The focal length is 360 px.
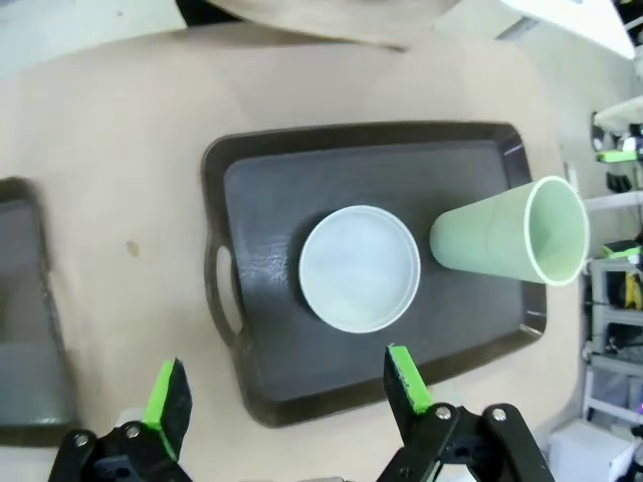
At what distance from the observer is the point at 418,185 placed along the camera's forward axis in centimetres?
39.3

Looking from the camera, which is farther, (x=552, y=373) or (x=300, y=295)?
(x=552, y=373)

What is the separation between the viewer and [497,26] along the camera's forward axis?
1.52m

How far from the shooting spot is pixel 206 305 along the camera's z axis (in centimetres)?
34.4

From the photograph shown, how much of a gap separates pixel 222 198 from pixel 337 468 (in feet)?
1.07

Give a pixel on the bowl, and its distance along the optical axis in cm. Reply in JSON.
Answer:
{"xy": [361, 268], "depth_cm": 33.5}

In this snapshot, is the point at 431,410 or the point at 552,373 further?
the point at 552,373

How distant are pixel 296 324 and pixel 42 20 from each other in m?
1.70

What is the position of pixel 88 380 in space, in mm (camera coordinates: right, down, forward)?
(-234, 137, 313)

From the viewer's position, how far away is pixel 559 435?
150.2 centimetres

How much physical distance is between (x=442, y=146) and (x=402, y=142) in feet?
0.18

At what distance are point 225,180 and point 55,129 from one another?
0.670 ft

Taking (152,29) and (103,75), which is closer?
(103,75)

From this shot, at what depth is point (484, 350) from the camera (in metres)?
0.40

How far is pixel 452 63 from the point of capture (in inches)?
16.43

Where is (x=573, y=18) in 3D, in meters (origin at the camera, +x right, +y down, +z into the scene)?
(0.551, -0.488, 0.516)

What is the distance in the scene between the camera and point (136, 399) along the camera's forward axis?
324mm

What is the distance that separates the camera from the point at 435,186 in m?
0.40
